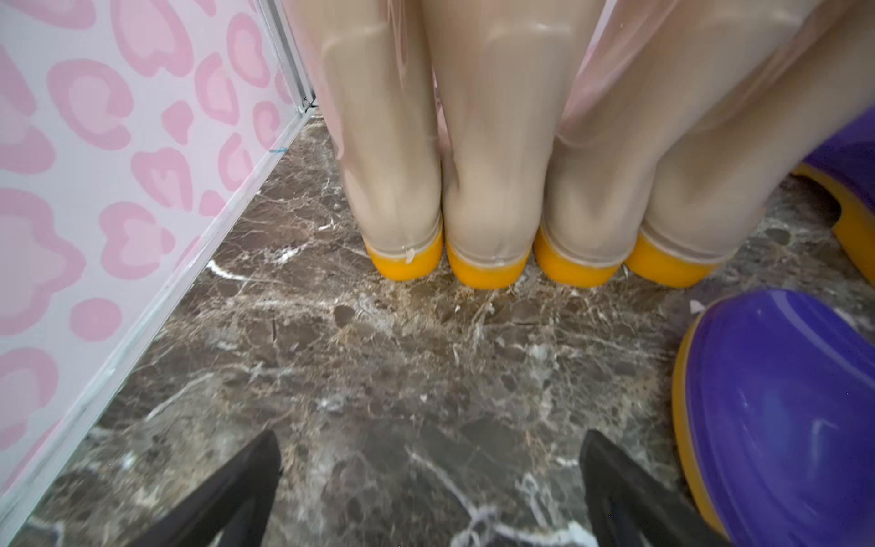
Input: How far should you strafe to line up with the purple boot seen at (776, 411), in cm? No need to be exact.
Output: Roughly 14 cm to the right.
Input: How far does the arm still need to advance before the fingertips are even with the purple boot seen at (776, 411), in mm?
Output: Around 26 mm to go.
